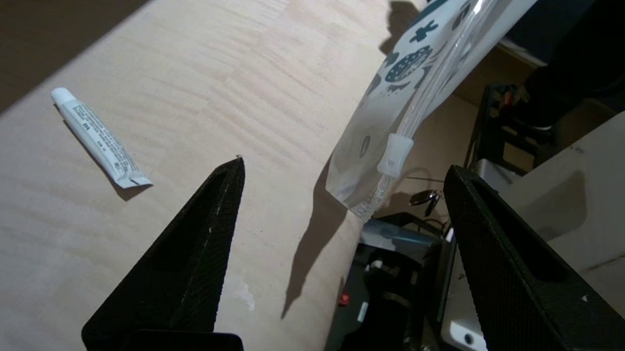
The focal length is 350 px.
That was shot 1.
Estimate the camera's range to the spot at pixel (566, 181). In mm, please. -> It's 324 millimeters away.
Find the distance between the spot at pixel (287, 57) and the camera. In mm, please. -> The camera is 275 millimeters from the spot at pixel (287, 57).
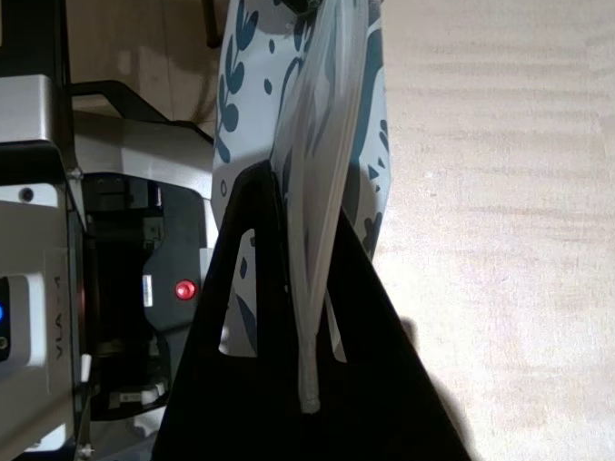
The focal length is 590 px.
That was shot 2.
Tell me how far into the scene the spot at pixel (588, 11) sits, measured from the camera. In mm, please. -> 268 millimeters or so.
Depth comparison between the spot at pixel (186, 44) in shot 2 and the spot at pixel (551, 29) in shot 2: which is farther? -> the spot at pixel (186, 44) in shot 2
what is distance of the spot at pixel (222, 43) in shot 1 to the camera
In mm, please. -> It's roughly 262 millimeters from the lens.
